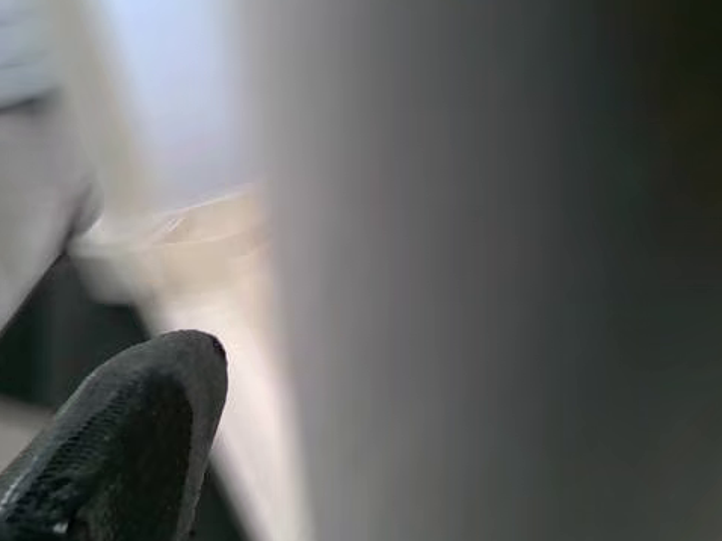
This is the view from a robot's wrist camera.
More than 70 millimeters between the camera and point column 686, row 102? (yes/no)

Yes.

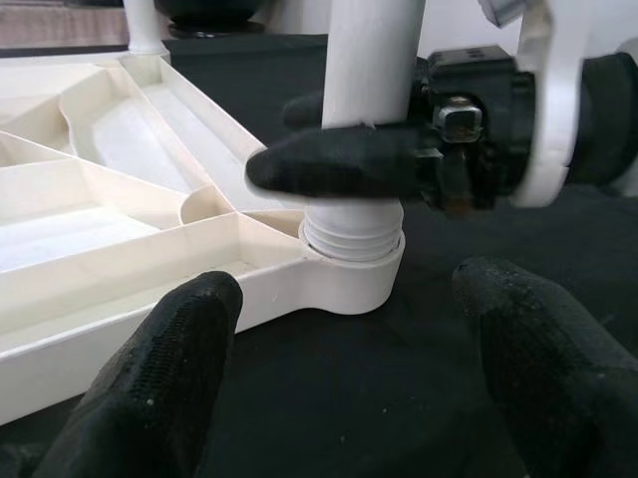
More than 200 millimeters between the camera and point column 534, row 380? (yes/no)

No.

